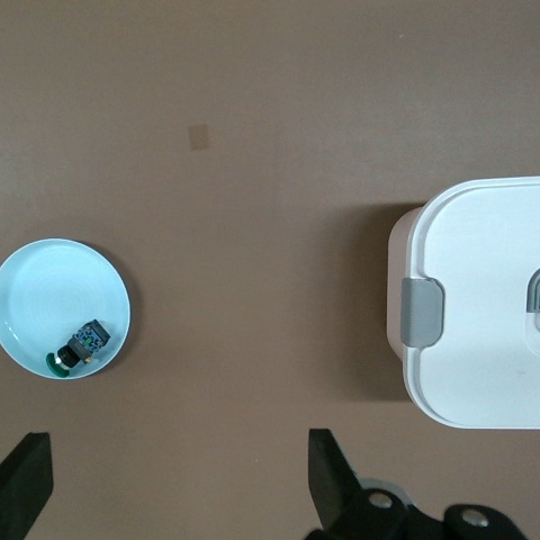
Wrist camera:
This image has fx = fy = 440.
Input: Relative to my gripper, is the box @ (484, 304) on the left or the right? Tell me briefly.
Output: The lateral correction needed for the box @ (484, 304) is to the right.
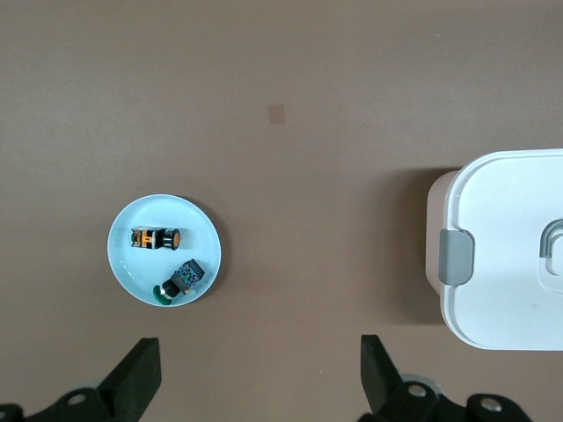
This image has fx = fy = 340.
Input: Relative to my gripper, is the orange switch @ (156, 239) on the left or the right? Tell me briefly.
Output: The lateral correction needed for the orange switch @ (156, 239) is to the left.
